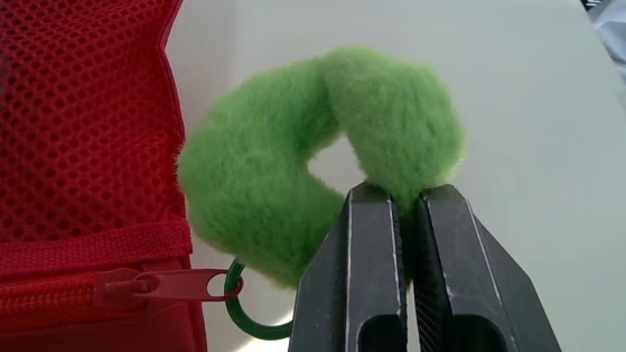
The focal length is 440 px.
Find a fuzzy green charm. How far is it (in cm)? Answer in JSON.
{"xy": [259, 205], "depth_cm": 9.0}
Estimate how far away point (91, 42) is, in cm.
15.9
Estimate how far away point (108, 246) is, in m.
0.12
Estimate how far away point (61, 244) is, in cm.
12.1
